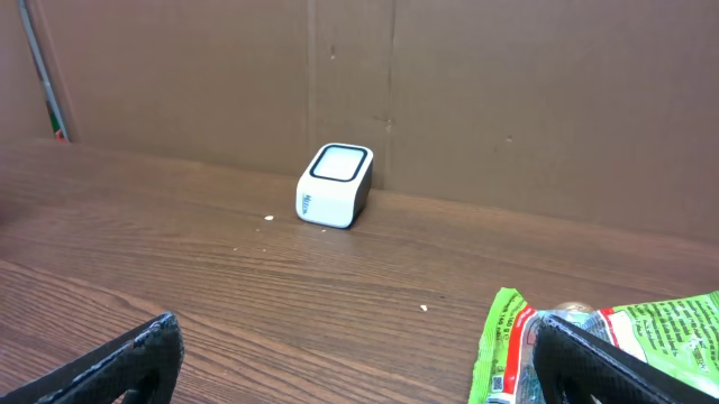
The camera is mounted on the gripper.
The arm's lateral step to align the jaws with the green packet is 20.1 centimetres right.
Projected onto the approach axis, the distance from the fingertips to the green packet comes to 10.8 centimetres.
